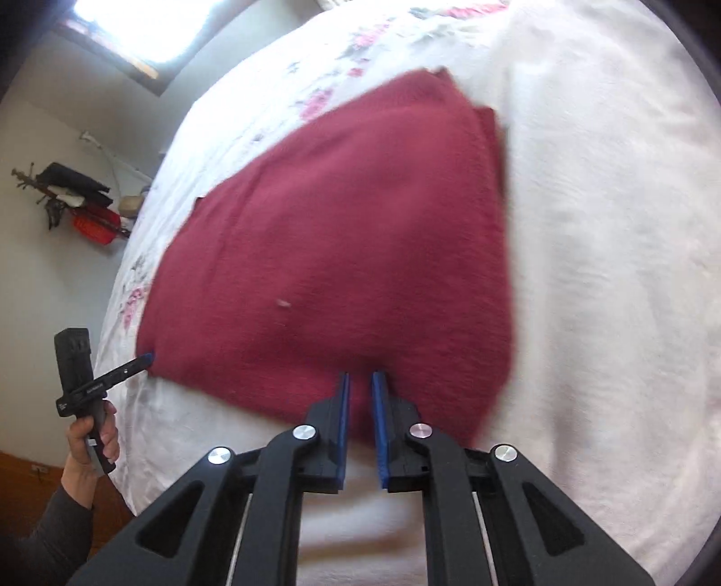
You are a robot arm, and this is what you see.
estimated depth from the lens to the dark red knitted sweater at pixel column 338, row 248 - 157 mm
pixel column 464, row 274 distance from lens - 116 mm
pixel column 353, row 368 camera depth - 135 mm
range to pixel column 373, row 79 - 253 mm
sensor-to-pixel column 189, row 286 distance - 267 mm
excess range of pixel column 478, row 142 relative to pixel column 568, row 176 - 21 mm
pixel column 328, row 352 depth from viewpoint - 144 mm
